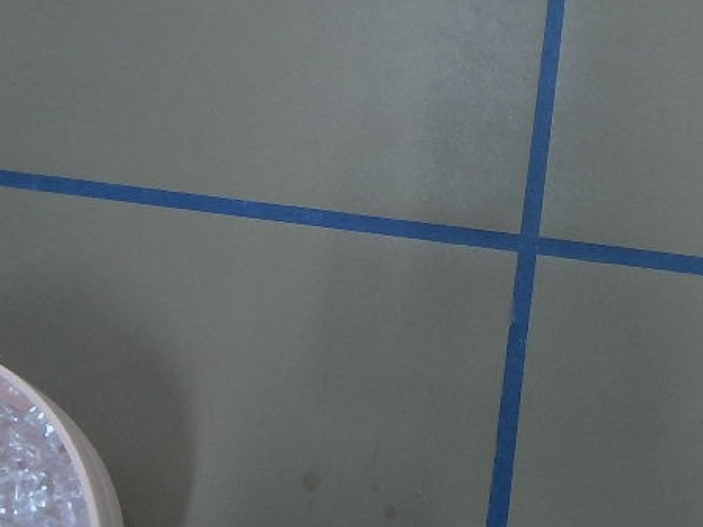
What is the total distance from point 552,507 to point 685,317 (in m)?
0.122

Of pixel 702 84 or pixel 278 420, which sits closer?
pixel 278 420

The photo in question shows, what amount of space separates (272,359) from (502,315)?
0.416ft

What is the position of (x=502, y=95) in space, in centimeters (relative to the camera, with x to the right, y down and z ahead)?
(8.9, -9.9, 42.3)

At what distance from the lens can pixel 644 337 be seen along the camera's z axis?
1.228 ft

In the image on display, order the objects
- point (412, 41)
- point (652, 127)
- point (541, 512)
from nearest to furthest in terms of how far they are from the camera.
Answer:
1. point (541, 512)
2. point (652, 127)
3. point (412, 41)

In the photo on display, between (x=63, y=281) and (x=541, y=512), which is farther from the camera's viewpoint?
(x=63, y=281)

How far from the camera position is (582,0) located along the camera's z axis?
43.5 centimetres

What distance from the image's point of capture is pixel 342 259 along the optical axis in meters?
0.404

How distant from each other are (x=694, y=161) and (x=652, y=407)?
0.465ft

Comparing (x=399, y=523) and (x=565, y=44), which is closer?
(x=399, y=523)

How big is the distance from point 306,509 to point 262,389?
0.216ft

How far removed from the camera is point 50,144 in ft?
1.461

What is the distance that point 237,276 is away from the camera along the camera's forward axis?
0.408m

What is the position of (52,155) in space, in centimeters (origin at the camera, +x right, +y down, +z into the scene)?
(-18.0, -6.5, 44.3)

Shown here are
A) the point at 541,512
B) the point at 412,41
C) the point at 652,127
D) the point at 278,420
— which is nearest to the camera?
the point at 541,512

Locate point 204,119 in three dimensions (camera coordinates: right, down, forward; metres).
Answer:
(-0.088, -0.087, 0.439)

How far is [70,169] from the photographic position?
0.439 m

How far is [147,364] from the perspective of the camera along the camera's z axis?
39.9 cm

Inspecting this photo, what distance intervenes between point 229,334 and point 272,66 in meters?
0.167

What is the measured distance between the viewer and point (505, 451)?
0.365m

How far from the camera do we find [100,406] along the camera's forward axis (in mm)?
395

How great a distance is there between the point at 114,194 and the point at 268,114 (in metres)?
0.102
